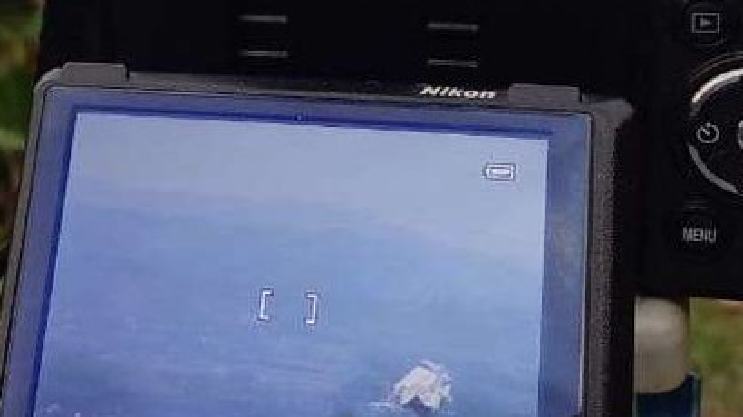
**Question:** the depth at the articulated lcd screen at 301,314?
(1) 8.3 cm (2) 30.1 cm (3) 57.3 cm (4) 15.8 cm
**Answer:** (2)

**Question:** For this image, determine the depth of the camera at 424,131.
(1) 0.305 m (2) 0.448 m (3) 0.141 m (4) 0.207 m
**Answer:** (1)

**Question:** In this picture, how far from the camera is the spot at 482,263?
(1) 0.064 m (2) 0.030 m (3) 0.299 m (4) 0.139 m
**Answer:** (3)

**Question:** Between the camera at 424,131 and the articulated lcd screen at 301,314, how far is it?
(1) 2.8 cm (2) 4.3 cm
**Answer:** (1)

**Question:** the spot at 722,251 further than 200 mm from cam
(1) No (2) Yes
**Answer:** (2)

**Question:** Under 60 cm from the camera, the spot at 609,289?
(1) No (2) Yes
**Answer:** (2)

